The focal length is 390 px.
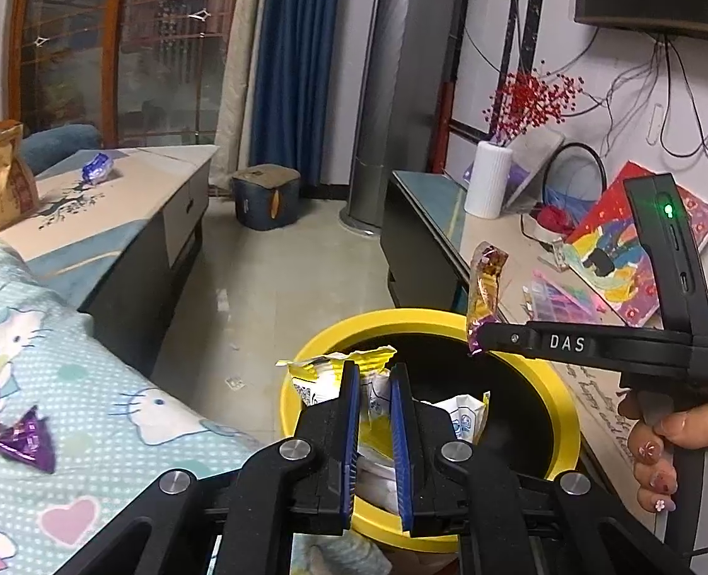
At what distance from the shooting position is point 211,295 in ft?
4.26

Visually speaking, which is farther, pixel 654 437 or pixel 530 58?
pixel 530 58

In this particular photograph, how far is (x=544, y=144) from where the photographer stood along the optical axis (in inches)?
38.49

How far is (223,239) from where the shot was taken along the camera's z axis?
1662 millimetres

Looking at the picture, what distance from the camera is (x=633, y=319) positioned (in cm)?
57.5

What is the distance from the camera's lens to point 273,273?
4.817 feet

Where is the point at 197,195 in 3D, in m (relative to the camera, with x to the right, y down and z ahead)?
(-0.590, -0.339, 1.339)

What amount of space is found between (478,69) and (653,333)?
1669mm

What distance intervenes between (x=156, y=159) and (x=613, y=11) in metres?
1.49

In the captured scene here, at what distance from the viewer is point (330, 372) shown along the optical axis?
0.432ft

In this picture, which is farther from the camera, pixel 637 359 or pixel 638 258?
pixel 638 258

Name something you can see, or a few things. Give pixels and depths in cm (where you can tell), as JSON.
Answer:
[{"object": "Hello Kitty blanket", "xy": [81, 369], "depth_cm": 22.6}, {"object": "yellow-and-white snack bag", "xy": [336, 369]}, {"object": "trash bin", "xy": [428, 316], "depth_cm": 42.9}, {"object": "crumpled purple wrapper", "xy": [26, 446]}]

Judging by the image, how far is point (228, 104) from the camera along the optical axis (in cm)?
172.7

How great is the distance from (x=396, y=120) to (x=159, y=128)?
149.8cm

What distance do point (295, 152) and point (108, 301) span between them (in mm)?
1481

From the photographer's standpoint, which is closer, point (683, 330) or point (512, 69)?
point (683, 330)

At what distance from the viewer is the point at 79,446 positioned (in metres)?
0.17

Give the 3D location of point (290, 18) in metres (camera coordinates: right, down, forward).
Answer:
(-0.323, -1.288, 1.522)
